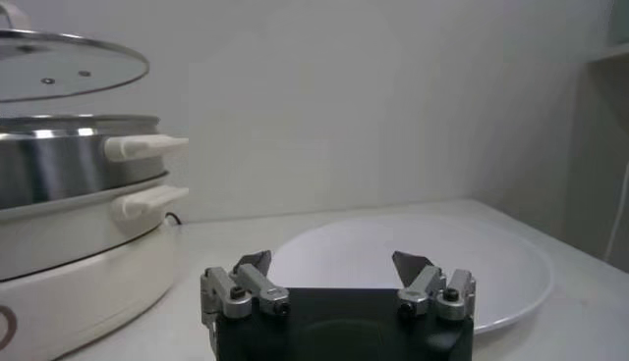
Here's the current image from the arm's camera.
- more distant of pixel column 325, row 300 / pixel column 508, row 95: pixel column 508, row 95
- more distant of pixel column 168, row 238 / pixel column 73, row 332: pixel column 168, row 238
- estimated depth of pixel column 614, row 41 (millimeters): 685
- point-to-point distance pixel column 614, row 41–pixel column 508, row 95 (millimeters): 244
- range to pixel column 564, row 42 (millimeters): 681
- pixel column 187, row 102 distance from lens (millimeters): 694
